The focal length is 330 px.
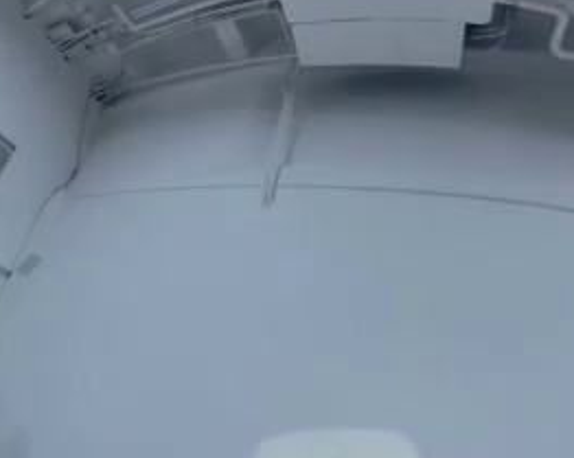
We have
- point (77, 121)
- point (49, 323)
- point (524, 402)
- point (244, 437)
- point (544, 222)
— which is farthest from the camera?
point (77, 121)

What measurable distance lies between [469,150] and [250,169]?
1027mm

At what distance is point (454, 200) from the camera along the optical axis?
128.8 centimetres

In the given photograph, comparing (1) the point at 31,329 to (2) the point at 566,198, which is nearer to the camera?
(2) the point at 566,198

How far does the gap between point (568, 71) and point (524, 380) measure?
184.9 centimetres

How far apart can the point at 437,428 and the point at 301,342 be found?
22.12 inches

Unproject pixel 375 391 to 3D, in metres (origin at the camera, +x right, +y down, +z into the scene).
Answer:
(0.294, 0.532, 0.977)

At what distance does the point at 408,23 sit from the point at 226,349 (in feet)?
5.184

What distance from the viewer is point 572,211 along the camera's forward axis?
3.686 ft

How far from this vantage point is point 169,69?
7.373 feet

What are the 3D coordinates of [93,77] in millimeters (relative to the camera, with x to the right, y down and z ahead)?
(-1362, -1122, 2230)

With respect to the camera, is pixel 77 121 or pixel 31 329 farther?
pixel 77 121

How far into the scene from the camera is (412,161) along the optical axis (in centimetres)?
144.8

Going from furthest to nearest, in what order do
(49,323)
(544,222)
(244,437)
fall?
1. (49,323)
2. (544,222)
3. (244,437)

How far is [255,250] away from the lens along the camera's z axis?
4.630 ft

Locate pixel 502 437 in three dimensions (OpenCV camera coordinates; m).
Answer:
(0.693, 0.634, 0.777)

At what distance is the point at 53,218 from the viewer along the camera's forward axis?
200.1 centimetres

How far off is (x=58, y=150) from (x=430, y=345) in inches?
97.44

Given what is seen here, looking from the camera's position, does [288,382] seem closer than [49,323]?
Yes

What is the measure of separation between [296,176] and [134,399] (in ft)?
3.989

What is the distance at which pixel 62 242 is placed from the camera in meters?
1.858

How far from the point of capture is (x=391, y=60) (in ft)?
5.018

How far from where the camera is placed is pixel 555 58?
1.563m
